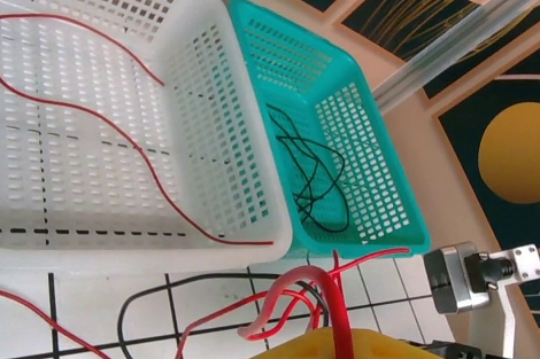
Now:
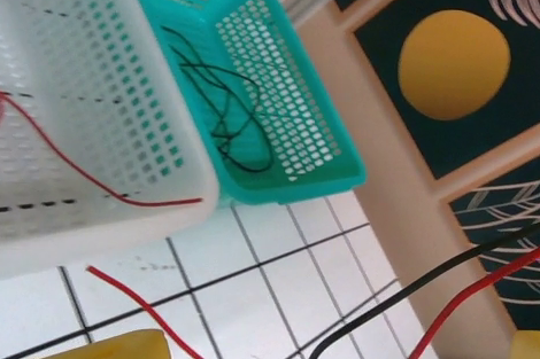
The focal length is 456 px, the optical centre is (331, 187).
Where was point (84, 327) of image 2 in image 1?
[176, 332]
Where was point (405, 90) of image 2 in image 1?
[483, 172]
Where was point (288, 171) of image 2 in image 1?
[362, 235]
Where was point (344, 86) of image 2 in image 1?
[426, 165]
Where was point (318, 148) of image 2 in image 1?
[390, 217]
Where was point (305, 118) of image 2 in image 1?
[381, 189]
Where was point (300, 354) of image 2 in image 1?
out of view
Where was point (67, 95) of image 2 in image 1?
[192, 155]
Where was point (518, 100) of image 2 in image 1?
out of view
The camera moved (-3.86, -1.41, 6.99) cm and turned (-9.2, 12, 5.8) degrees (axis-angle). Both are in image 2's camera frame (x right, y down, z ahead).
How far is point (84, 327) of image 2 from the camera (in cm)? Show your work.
Same point in image 1: (176, 332)
Lens distortion: small
Corrected for the turn = (176, 332) rotated by (9.2, -12, -5.8) degrees = (82, 285)
Parallax in y = 285 - 327 = -42 px
Pixels from centre = 285 - 187 = 98 px
Depth = (focal length × move down - pixels from centre × move ahead) / parallax = (456 × (-1.41) - 98 × 6.99) / (-42) = (-642.96 - 685.02) / (-42) = -1327.98 / (-42) = 31.6 cm
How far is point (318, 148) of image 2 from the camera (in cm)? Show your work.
Same point in image 1: (390, 217)
Lens distortion: small
Corrected for the turn = (390, 217) rotated by (9.2, -12, -5.8) degrees = (293, 142)
Parallax in x = 293 - 318 = -25 px
Pixels from centre = 293 - 331 = -38 px
Depth = (focal length × move right - pixels from centre × move ahead) / parallax = (456 × (-3.86) - (-38) × 6.99) / (-25) = (-1760.16 - (-265.62)) / (-25) = -1494.54 / (-25) = 59.8 cm
